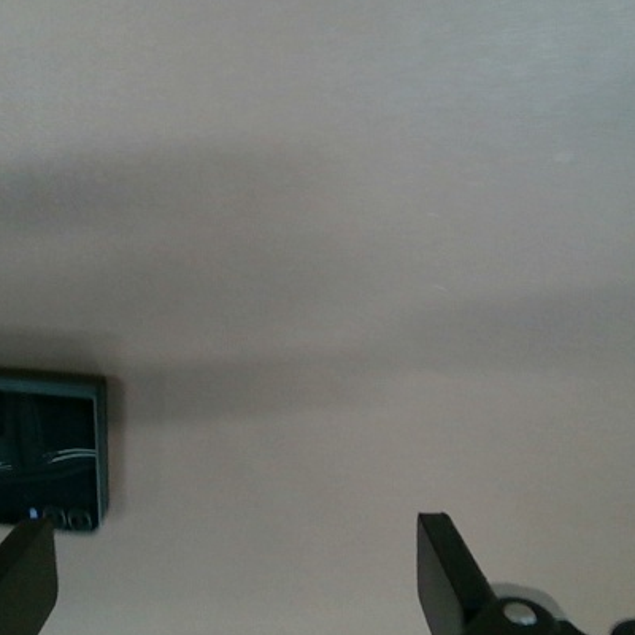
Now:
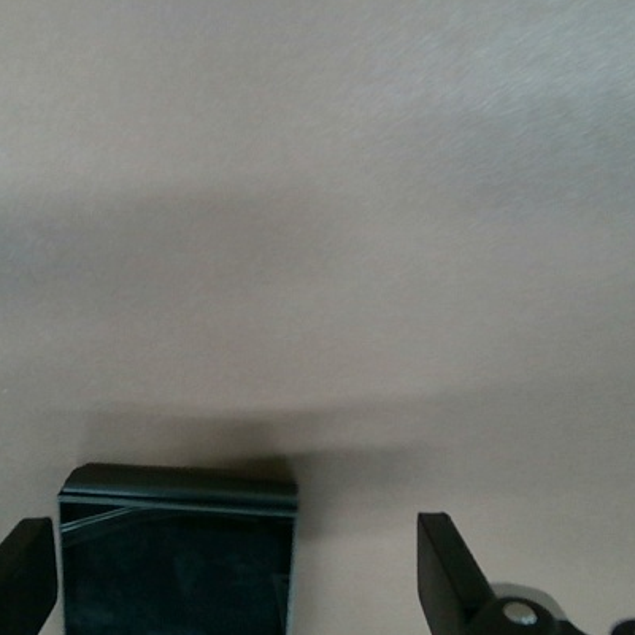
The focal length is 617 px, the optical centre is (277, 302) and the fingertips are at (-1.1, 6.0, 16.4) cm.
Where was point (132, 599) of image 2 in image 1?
[0, 446]
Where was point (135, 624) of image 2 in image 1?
[5, 466]
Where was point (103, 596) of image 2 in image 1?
out of view
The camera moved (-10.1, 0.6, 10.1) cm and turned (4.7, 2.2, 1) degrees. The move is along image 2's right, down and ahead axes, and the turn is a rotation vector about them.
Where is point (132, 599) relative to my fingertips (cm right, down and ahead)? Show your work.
In image 1: (0, 446)
Lens distortion: small
Corrected for the turn = (0, 446) rotated by (-4.7, -2.2, -1) degrees = (-33, 509)
Shift in x = -33 − 132 = -165 px
Pixels from centre = -33 − 277 = -310 px
Depth = (focal length × move right − pixels from centre × move ahead) / shift = (617 × (-10.1) − (-310) × 10.1) / (-165) = (-6231.7 − (-3131)) / (-165) = -3100.7 / (-165) = 18.8 cm
Right of the camera = (x − centre x) × depth / focal length = (132 − 277) × 18.8 / 617 = -4.4 cm
Down from the camera = (y − centre y) × depth / focal length = (599 − 302) × 18.8 / 617 = 9.0 cm
Offset = (right, down, depth) − fingertips = (-4.4, 9.0, 18.8) − (-1.1, 6.0, 16.4) = (-3.3, 3.0, 2.4) cm
Between the fingers? no
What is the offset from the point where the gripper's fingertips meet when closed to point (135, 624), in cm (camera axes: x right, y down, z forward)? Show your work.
In image 1: (5, 466)
Lens distortion: small
Corrected for the turn = (5, 466) rotated by (-4.7, -2.2, -1) degrees = (-28, 530)
Shift in x = -28 − 135 = -163 px
Pixels from centre = -28 − 277 = -305 px
Depth = (focal length × move right − pixels from centre × move ahead) / shift = (617 × (-10.1) − (-305) × 10.1) / (-163) = (-6231.7 − (-3080.5)) / (-163) = -3151.2 / (-163) = 19.3 cm
Right of the camera = (x − centre x) × depth / focal length = (135 − 277) × 19.3 / 617 = -4.4 cm
Down from the camera = (y − centre y) × depth / focal length = (624 − 302) × 19.3 / 617 = 10.1 cm
Offset = (right, down, depth) − fingertips = (-4.4, 10.1, 19.3) − (-1.1, 6.0, 16.4) = (-3.3, 4.1, 2.9) cm
Between the fingers? no
